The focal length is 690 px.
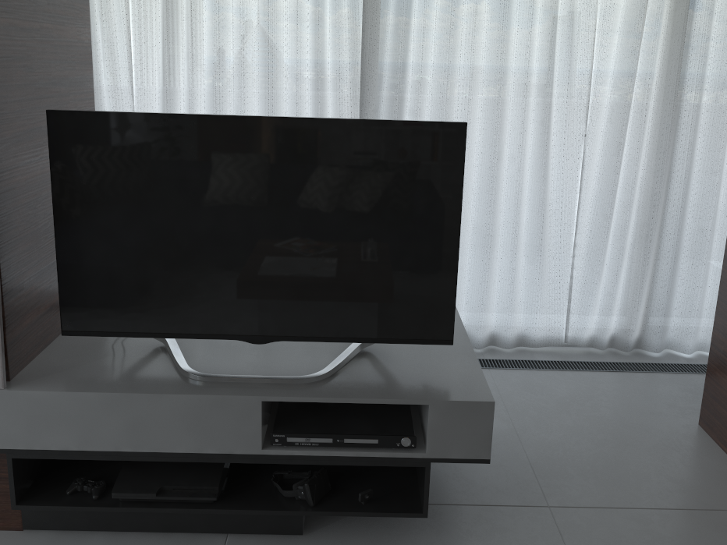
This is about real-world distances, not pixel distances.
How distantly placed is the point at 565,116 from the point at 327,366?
185cm

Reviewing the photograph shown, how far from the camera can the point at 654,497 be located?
8.15 feet

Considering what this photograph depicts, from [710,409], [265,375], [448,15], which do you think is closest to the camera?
[265,375]

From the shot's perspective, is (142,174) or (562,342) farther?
(562,342)

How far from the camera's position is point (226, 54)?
3.22m

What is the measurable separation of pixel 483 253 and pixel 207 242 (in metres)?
1.75

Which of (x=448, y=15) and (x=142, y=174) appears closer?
(x=142, y=174)

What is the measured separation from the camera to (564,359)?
11.7 ft

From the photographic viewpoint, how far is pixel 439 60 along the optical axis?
3216mm

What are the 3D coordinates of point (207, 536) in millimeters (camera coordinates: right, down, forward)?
(-487, 817, 2219)

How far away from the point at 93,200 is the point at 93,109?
70 cm

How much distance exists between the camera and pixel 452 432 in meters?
2.07

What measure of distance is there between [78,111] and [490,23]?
6.60 feet

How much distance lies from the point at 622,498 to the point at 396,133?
1.51 metres

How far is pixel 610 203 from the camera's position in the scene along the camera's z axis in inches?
133

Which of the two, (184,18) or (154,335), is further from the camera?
(184,18)

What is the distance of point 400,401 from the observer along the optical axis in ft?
6.68

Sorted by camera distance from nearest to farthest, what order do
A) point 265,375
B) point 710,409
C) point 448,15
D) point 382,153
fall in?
1. point 382,153
2. point 265,375
3. point 710,409
4. point 448,15

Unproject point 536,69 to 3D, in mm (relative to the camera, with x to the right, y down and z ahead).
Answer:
(834, -982, 3259)

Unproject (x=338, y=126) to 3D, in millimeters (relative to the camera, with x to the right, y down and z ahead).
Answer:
(-72, -428, 1996)

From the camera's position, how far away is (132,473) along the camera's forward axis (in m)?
2.18

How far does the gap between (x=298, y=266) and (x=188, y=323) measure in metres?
0.39

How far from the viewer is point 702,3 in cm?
316
